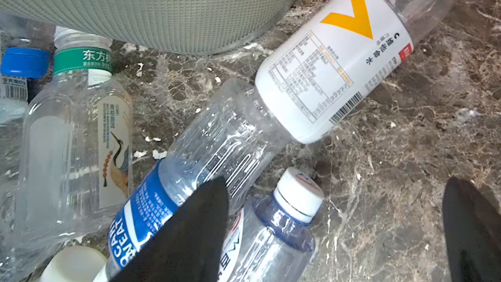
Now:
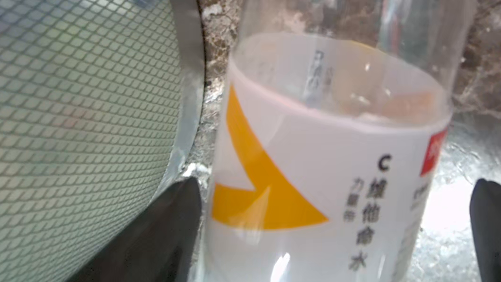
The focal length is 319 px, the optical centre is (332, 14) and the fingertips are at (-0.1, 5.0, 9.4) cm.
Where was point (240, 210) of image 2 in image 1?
[340, 21]
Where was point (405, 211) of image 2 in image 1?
[393, 54]
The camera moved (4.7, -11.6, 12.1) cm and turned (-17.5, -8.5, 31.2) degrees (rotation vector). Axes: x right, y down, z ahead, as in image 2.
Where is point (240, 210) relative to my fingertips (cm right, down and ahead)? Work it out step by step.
Match in image 1: (340, 21)
Lens distortion: small
Corrected for the turn = (340, 21) rotated by (17.5, 8.5, -31.2) degrees = (363, -94)
Shift in y = -94 − 210 = -304 px
Pixels from centre = -94 − 14 = -108 px
Depth = (focal length × move down − pixels from centre × move ahead) / shift = (319 × (-11.6) − (-108) × 12.1) / (-304) = (-3700.4 − (-1306.8)) / (-304) = -2393.6 / (-304) = 7.9 cm
Right of the camera ≈ -2.3 cm
Down from the camera ≈ 4.5 cm
Offset = (right, down, depth) − fingertips = (-2.3, 4.5, 7.9) − (-0.1, 5.0, 9.4) = (-2.2, -0.5, -1.5) cm
If I closed now, would that point be between the fingertips? maybe
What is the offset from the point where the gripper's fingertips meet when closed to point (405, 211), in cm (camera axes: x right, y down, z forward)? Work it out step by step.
Match in image 1: (393, 54)
Lens distortion: small
Corrected for the turn = (393, 54) rotated by (17.5, 8.5, -31.2) degrees = (430, -94)
Shift in y = -94 − 211 = -305 px
Pixels from centre = -94 − 14 = -108 px
Depth = (focal length × move down − pixels from centre × move ahead) / shift = (319 × (-11.6) − (-108) × 12.1) / (-305) = (-3700.4 − (-1306.8)) / (-305) = -2393.6 / (-305) = 7.8 cm
Right of the camera ≈ 1.8 cm
Down from the camera ≈ 4.5 cm
Offset = (right, down, depth) − fingertips = (1.8, 4.5, 7.8) − (-0.1, 5.0, 9.4) = (1.9, -0.5, -1.6) cm
If I closed now, would that point be between the fingertips? maybe
